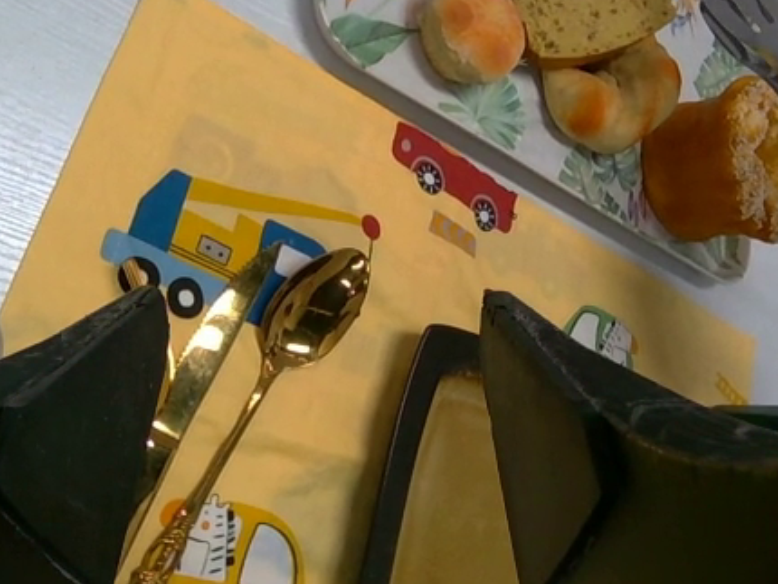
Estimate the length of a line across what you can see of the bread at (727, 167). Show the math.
Real span ~ 10.7 cm
Opposite edges: (698, 101), (758, 238)
Apparent span = sqrt((758 - 698)**2 + (238 - 101)**2) = 150 px
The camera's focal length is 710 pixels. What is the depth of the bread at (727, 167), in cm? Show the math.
Depth = focal length * real span / apparent span = 710 * 10.7 / 150 = 50.6 cm
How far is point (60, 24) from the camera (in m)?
0.306
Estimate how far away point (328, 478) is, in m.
0.348
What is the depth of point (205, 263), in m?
0.328
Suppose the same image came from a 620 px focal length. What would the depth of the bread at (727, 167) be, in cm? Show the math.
Depth = focal length * real span / apparent span = 620 * 10.7 / 150 = 44.2 cm
